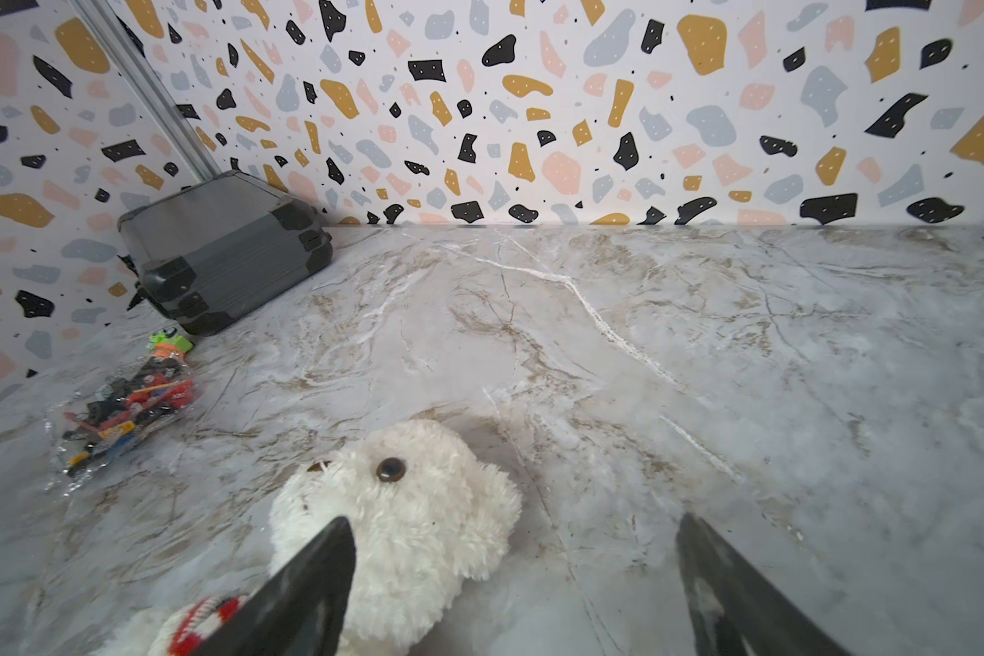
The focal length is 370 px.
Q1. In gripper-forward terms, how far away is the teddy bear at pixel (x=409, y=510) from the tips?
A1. 7.3cm

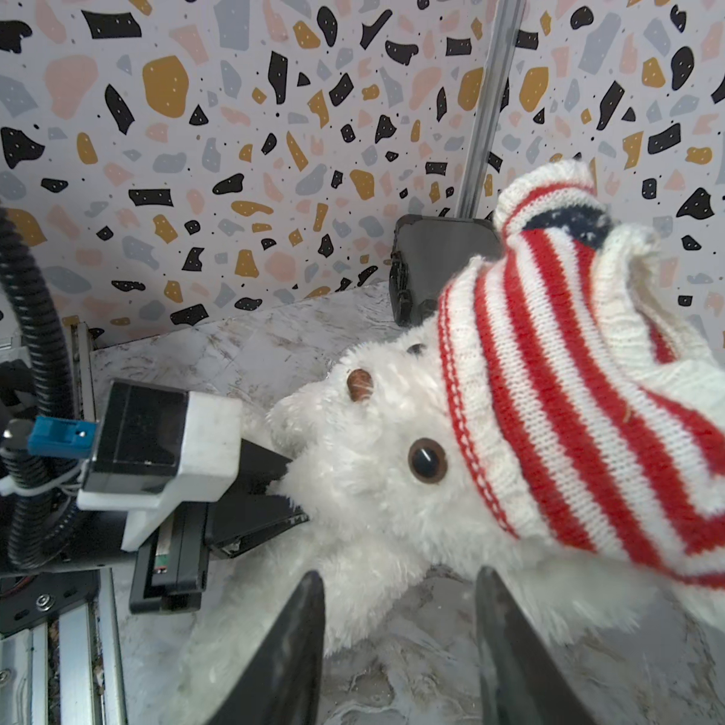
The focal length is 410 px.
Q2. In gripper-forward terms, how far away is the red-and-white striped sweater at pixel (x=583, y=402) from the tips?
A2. 4.1cm

